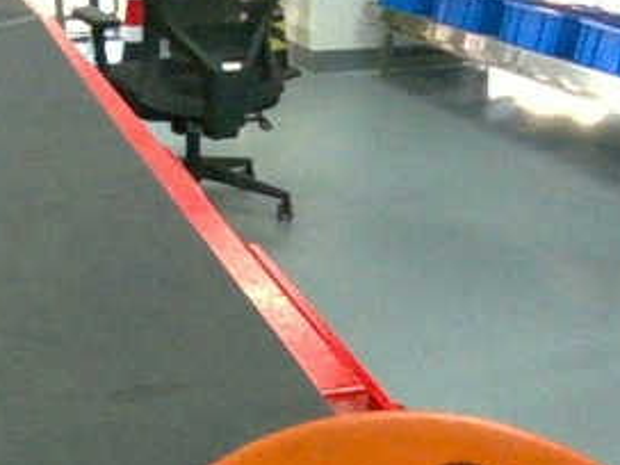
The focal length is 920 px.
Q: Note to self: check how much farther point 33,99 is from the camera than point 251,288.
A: It's 44.5 cm farther away.
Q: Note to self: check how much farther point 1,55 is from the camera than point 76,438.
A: It's 83.8 cm farther away.
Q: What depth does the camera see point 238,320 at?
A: Close to 61.7 cm.
